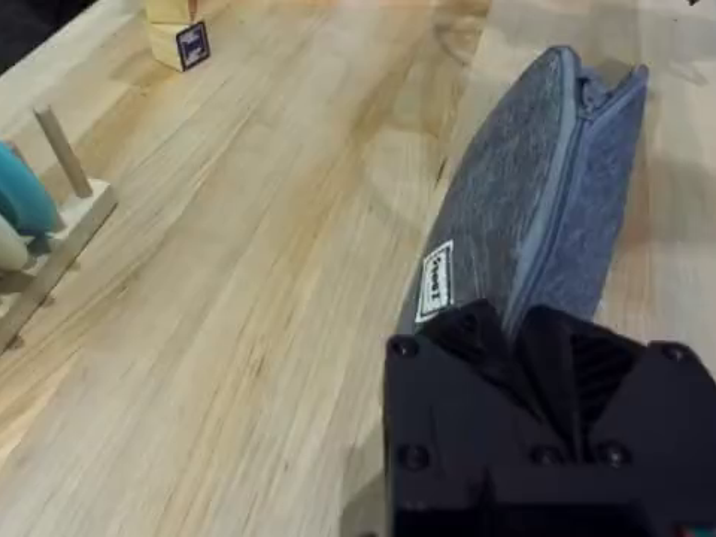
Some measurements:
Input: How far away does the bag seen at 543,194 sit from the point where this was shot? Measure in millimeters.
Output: Maybe 216 millimeters.
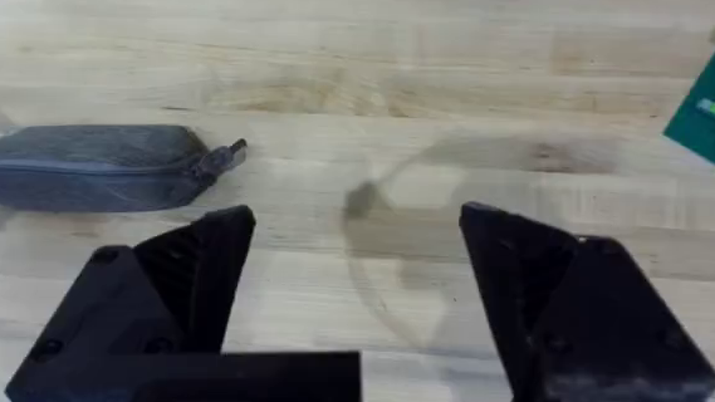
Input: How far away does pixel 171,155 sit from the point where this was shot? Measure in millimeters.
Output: Maybe 403 millimeters.
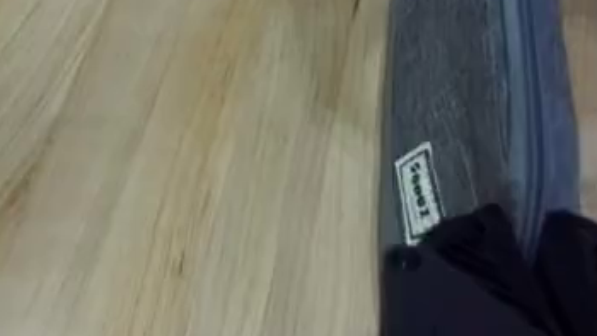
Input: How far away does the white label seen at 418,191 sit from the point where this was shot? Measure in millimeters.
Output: Maybe 218 millimeters.
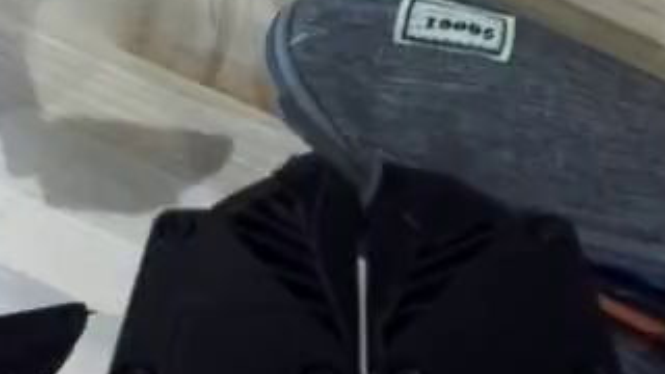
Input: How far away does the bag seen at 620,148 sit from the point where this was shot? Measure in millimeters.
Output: Maybe 224 millimeters.
